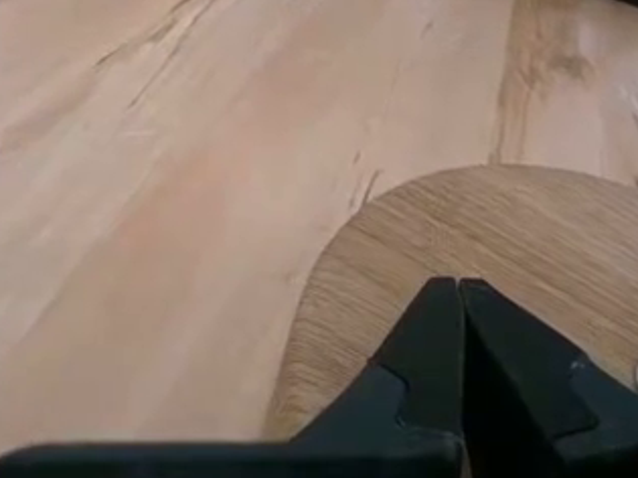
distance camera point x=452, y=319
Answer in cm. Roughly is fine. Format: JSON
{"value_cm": 9}
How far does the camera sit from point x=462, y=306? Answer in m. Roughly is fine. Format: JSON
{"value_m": 0.09}
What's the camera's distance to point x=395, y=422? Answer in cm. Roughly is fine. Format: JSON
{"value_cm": 6}
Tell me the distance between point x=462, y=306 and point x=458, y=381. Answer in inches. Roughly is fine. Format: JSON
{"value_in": 1}
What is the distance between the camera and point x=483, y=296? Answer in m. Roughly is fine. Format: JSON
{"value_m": 0.10}
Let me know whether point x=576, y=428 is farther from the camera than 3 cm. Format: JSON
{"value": true}
